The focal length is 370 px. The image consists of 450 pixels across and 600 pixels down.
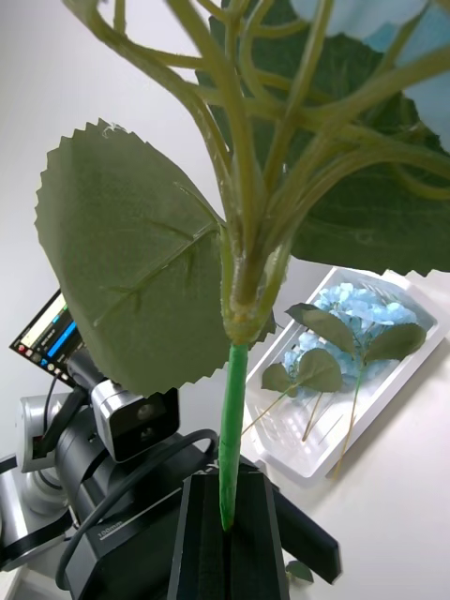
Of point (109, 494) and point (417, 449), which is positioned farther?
point (417, 449)

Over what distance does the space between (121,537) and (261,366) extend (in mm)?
643

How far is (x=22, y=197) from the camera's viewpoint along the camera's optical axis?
2.039 metres

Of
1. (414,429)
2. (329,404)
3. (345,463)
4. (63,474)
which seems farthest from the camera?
(329,404)

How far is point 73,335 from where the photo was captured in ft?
5.898

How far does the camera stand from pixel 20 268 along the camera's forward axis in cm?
210.7

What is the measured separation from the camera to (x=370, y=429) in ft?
1.959

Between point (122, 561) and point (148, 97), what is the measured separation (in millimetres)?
2211

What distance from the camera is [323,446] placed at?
2.128 feet

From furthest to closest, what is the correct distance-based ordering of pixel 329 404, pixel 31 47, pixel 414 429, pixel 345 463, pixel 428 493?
pixel 31 47
pixel 329 404
pixel 345 463
pixel 414 429
pixel 428 493

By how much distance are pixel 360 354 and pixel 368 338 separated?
0.045 metres

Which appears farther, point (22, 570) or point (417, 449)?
point (22, 570)

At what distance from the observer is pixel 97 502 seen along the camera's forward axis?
0.221 m

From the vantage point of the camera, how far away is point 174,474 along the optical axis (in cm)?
22.9

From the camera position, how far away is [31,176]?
202.3cm

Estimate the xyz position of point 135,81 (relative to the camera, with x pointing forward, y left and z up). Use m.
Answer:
(1.962, 0.456, 1.184)

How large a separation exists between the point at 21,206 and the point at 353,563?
7.257 feet

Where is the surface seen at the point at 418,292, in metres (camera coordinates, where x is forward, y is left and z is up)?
(0.565, -0.306, 0.014)

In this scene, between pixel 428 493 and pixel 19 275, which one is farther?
pixel 19 275

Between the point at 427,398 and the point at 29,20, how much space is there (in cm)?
243.3

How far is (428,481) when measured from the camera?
47.0 centimetres

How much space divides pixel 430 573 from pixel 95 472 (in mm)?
407

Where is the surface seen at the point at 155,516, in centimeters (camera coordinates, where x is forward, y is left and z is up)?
(19.8, 3.5, -11.7)
